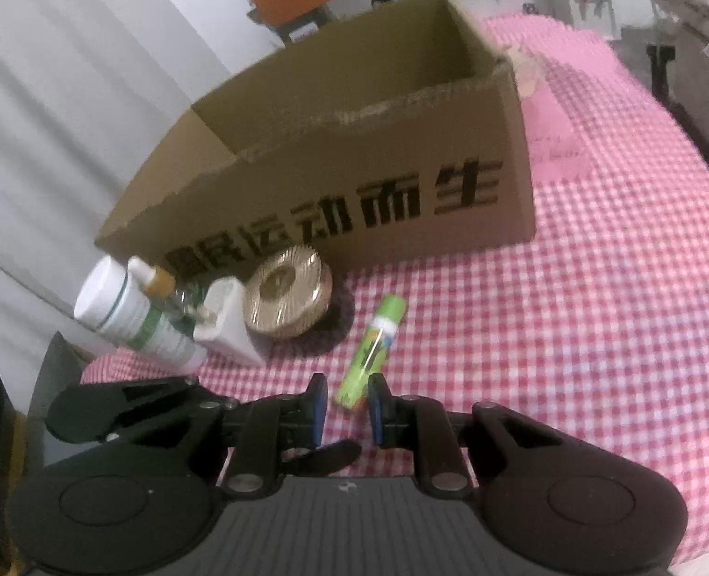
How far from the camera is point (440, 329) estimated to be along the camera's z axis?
0.179m

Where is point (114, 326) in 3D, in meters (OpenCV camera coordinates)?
(-0.160, 0.025, 0.192)

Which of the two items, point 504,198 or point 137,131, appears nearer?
point 504,198

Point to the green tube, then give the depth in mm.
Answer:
(374, 348), 179 mm

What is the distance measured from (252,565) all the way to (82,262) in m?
1.206

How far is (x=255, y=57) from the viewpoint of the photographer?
1299 millimetres

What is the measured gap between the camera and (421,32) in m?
0.246

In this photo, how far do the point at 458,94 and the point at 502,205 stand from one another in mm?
66

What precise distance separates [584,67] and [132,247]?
41.7cm

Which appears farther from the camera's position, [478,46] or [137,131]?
[137,131]

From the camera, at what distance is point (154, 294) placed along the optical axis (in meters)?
0.203

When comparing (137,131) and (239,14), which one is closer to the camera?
(137,131)

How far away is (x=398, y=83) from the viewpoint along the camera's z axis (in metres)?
0.296

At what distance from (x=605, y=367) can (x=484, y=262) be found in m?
0.089

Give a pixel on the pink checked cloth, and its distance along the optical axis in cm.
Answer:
(584, 353), 13.6 cm

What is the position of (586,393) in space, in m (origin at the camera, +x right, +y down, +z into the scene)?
(0.105, 0.046, 0.127)

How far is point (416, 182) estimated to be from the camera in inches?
6.05

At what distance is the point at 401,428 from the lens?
0.299 feet

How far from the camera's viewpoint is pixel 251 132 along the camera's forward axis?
1.187 feet
